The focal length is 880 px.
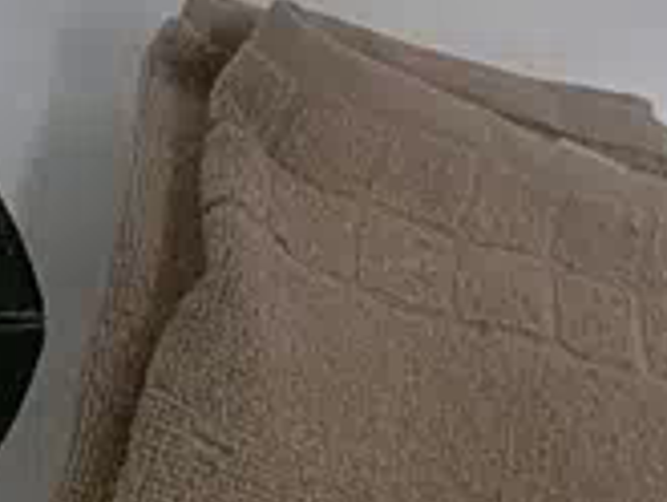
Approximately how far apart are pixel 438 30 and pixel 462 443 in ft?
0.631

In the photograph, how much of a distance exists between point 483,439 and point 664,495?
5.4 centimetres

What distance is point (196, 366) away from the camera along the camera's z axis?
0.208 m

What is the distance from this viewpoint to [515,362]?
0.246 metres

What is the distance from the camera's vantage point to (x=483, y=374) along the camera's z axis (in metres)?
0.241

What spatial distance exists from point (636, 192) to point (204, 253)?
0.467ft

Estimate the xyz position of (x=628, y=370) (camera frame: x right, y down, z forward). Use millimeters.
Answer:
(86, 35, 254)

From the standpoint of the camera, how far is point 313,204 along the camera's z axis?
25.2 cm

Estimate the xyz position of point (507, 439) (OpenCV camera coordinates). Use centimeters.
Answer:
(4.7, 5.1, 23.3)

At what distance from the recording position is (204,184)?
245mm

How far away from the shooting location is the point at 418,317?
9.62 inches

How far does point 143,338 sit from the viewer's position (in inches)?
8.83

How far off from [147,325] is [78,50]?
0.122 metres

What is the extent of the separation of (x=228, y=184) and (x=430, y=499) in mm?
100

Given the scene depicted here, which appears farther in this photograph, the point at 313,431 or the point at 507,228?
the point at 507,228

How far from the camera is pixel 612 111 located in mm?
312

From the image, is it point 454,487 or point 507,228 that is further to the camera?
point 507,228

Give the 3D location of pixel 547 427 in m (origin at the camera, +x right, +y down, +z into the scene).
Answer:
(0.059, 0.048, 0.238)

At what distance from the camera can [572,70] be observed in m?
0.372

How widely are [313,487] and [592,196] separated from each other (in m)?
0.135
